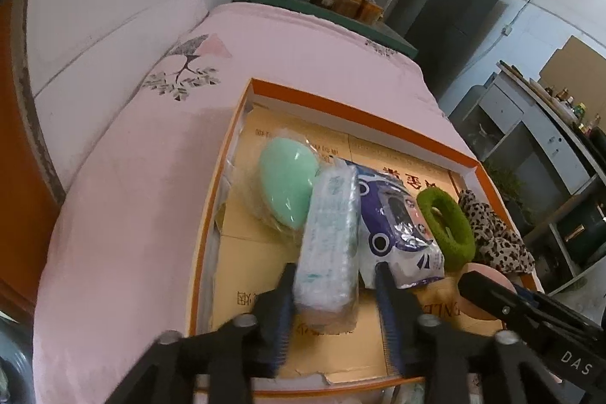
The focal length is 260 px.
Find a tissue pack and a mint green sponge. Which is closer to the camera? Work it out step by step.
Tissue pack: pixel (332, 237), depth ≈ 10.9 cm
Mint green sponge: pixel (285, 179), depth ≈ 14.6 cm
Compare the depths: 10.9 < 14.6
Closer to the camera: tissue pack
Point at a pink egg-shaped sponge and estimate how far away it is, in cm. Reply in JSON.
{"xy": [471, 308], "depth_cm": 15.3}
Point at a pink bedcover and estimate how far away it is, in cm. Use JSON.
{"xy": [128, 203], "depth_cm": 12.7}
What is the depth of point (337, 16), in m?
0.836
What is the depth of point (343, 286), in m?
0.096
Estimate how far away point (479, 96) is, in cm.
142.5
